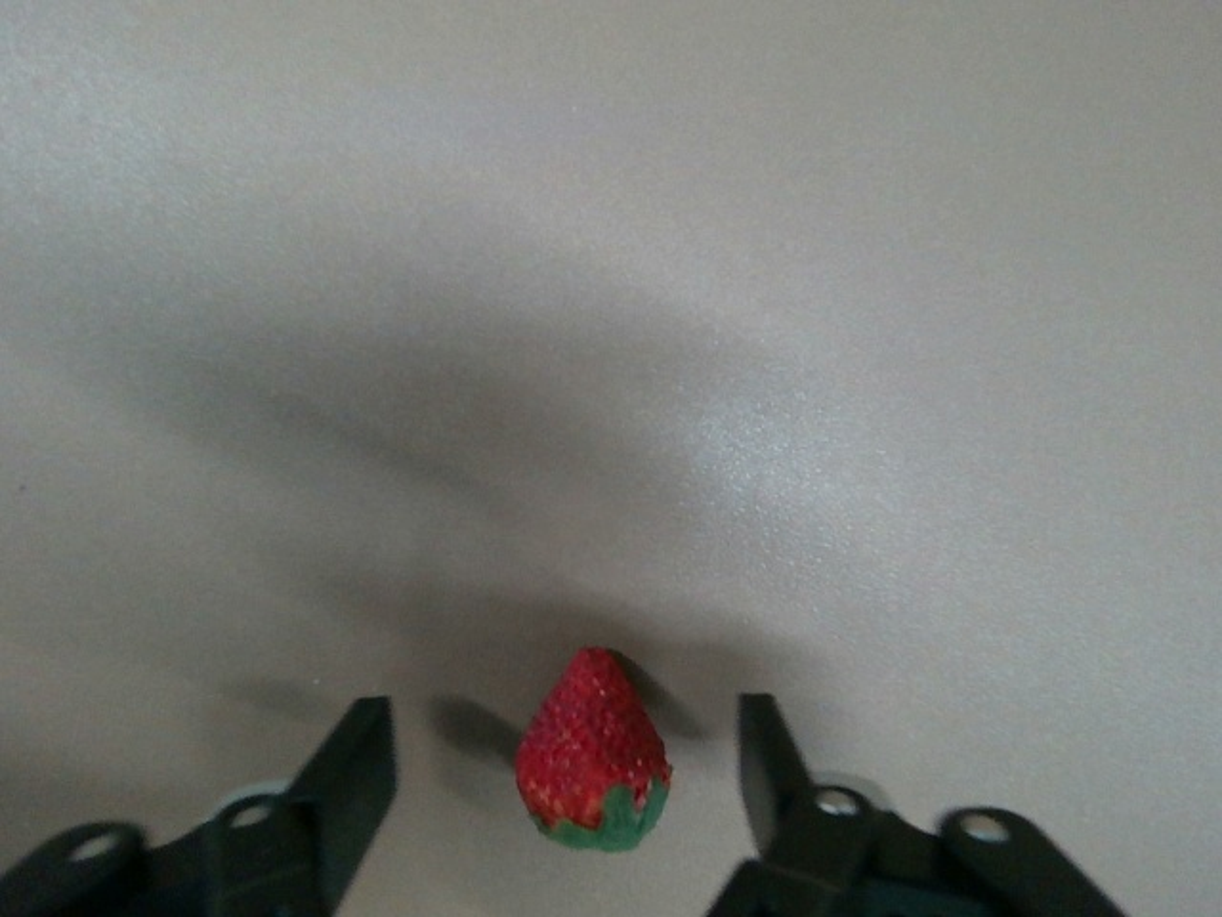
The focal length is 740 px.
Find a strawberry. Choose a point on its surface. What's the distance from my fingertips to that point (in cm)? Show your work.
Where the fingertips would meet: at (567, 730), depth ≈ 16.4 cm
Strawberry: at (592, 753), depth ≈ 14.3 cm
Forward = object depth - fingertip depth = 14.3 - 16.4 = -2.1 cm
Right of the fingertips ≈ 0.6 cm
Down from the fingertips ≈ -0.3 cm
Distance = √(forward² + right² + down²) = √((-2.1)² + 0.6² + (-0.3)²) = 2.2 cm
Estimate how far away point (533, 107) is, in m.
0.156
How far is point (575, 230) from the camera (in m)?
0.158
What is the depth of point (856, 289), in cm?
16.2
